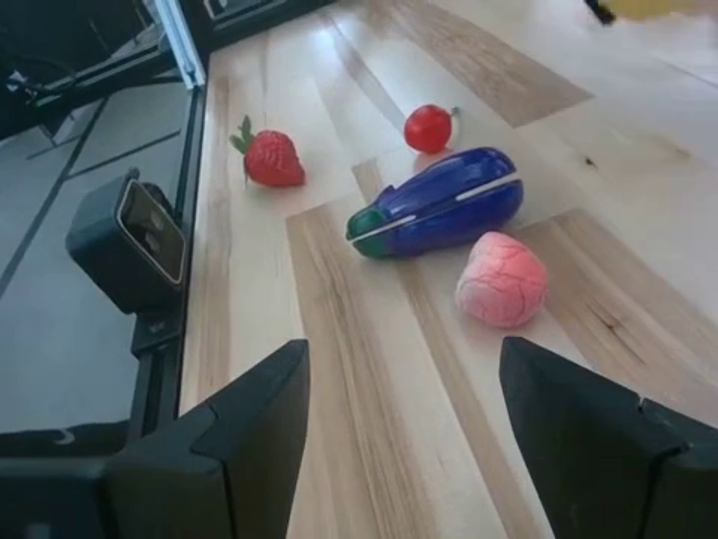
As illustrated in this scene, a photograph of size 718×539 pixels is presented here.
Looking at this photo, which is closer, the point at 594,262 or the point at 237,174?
the point at 594,262

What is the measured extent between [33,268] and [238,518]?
251.4 centimetres

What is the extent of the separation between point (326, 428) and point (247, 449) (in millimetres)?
99

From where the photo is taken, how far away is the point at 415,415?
0.154 metres

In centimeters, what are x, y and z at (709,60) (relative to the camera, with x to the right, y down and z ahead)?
(17.9, -10.7, 24.6)

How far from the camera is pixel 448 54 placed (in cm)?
35.1

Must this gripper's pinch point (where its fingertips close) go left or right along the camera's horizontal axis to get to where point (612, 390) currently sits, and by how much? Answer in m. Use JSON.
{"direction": "right", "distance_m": 0.029}

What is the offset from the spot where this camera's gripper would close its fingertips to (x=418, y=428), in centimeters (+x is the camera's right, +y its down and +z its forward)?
(0.7, 3.0, 4.2)

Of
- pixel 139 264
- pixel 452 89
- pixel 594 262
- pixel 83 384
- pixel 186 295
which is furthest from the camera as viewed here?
pixel 83 384

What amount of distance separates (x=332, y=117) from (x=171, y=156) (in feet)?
0.455

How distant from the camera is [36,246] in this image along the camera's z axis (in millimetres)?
2295

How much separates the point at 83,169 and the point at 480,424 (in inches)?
127.49

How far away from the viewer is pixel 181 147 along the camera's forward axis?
1.249ft

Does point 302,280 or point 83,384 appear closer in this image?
point 302,280

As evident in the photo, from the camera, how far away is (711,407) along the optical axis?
0.129 metres

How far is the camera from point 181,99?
0.494 m

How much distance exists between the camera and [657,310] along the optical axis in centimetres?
15.4

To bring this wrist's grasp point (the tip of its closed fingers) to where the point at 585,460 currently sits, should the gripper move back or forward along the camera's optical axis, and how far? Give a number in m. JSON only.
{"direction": "back", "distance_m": 0.037}

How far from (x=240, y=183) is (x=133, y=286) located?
0.375ft

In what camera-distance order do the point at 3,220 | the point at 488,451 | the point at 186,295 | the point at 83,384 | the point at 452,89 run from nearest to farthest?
the point at 488,451 < the point at 186,295 < the point at 452,89 < the point at 83,384 < the point at 3,220

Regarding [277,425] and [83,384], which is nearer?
[277,425]

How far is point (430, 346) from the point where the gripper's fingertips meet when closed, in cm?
6.5

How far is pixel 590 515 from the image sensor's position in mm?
72

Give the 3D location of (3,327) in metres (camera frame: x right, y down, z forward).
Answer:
(-1.362, 0.221, 1.855)

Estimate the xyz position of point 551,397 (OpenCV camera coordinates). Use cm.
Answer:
(3.2, 2.2, 8.2)

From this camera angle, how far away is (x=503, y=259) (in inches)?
6.20

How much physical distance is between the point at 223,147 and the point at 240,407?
31.6 cm
